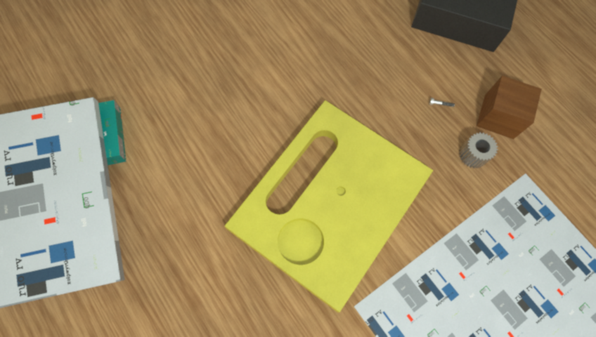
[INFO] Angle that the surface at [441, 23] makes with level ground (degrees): 90 degrees
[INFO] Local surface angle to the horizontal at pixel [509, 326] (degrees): 0 degrees
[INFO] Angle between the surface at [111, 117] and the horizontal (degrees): 0 degrees
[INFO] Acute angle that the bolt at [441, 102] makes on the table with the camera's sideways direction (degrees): 10 degrees
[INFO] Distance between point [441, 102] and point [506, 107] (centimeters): 6.1 centimetres
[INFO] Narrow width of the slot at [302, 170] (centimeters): 2.5 centimetres
